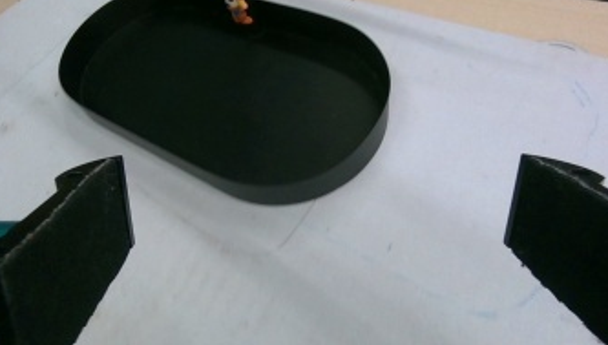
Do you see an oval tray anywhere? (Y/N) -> Y.
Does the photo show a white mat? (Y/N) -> Y.
